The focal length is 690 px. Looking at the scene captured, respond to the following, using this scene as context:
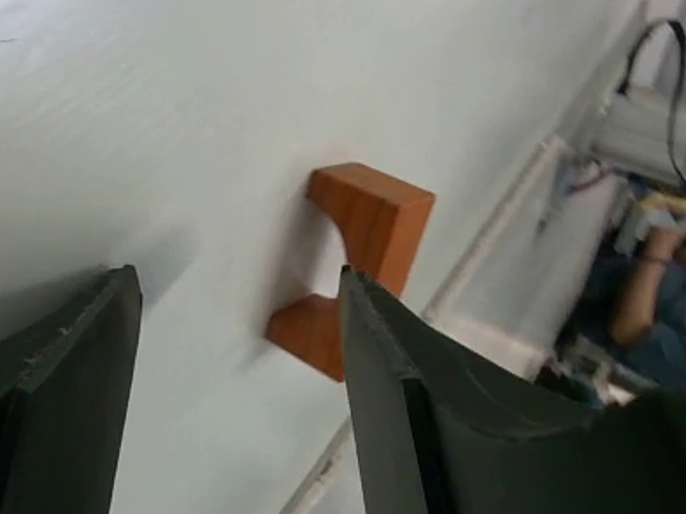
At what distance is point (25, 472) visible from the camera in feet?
0.26

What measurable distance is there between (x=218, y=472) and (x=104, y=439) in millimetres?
131

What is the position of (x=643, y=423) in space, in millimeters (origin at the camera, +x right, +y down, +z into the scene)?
(16, 9, 39)

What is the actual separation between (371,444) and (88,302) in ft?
0.17

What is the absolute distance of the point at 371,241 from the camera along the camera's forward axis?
0.20 m

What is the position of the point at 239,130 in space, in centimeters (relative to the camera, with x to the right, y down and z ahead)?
(-2.5, -3.1, 16.3)

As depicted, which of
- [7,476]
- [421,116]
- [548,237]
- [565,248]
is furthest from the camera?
[565,248]

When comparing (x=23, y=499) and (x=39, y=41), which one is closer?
(x=23, y=499)

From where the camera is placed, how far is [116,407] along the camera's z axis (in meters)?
0.12

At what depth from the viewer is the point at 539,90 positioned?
41.4 centimetres

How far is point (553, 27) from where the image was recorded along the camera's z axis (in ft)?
1.25

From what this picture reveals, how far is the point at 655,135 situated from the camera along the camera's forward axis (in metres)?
0.54

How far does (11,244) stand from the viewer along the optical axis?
0.12 metres

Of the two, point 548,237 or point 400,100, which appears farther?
point 548,237

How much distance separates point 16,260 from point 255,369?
0.12m

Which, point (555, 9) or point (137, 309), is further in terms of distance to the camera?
point (555, 9)

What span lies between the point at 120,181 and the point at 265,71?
0.05 meters

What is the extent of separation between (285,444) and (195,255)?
5.49 inches

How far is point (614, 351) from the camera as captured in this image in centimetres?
194.3

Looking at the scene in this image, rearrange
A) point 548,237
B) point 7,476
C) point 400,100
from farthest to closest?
point 548,237, point 400,100, point 7,476

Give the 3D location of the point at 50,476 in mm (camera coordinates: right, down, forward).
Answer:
(-38, 28, 87)

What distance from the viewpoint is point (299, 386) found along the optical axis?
0.27 m

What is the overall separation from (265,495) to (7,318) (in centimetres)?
18.9
